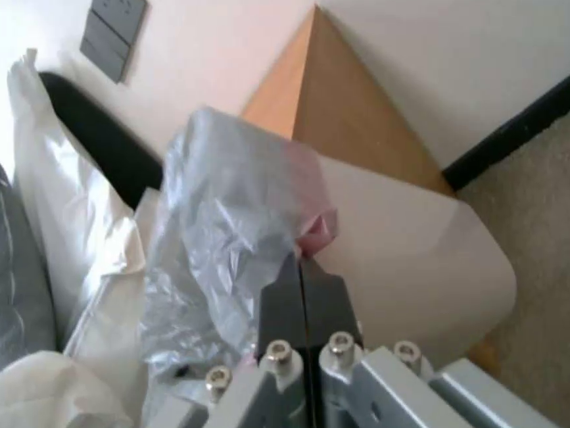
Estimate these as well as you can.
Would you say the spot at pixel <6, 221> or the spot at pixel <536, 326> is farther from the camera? the spot at pixel <6, 221>
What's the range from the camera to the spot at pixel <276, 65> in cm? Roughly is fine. 61 centimetres
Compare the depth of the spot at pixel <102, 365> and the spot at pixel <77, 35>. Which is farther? the spot at pixel <77, 35>
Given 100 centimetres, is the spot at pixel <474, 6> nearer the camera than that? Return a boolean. true
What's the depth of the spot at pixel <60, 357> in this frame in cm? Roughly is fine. 47 centimetres
